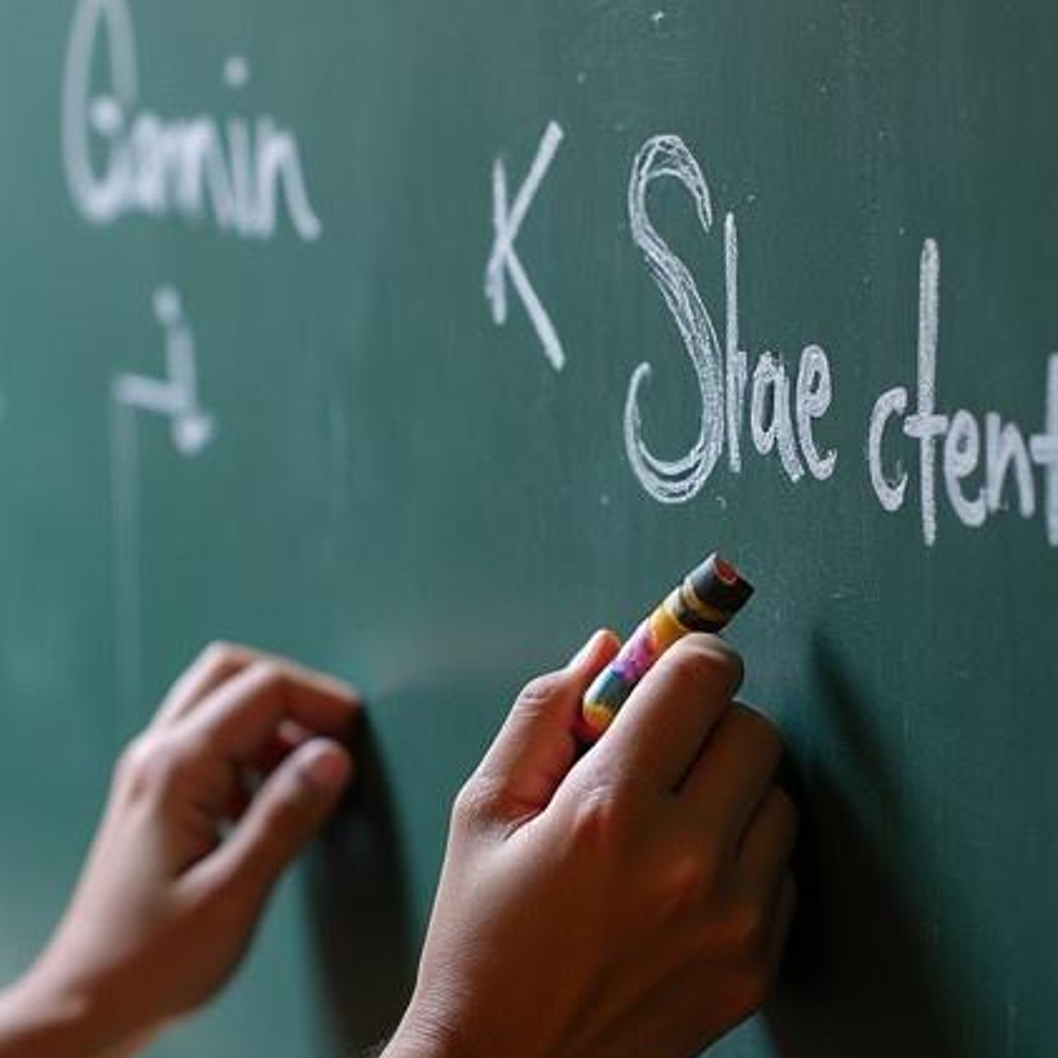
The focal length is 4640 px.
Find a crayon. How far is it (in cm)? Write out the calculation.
Position in the image: (659, 634)
Edge pixels: (581, 722), (732, 566)
Apparent size = √((732 - 581)² + (722 - 566)²) = 217 px
Actual size ≈ 5.0 cm
Depth = focal length · actual size / apparent size = 4640 · 5.0 / 217 = 106.9 cm
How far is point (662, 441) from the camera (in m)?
1.12
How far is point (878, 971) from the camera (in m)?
1.06
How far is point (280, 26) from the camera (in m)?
1.29
